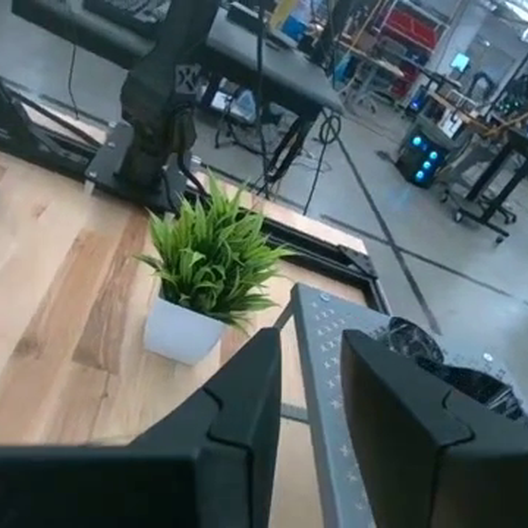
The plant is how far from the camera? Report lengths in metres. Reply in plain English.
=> Around 0.385 meters.
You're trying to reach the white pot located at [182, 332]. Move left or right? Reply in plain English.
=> Looks like left.
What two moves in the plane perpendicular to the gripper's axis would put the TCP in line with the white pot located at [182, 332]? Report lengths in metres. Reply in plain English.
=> Move 0.084 meters to the left and 0.147 meters down.
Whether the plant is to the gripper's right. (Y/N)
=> N.
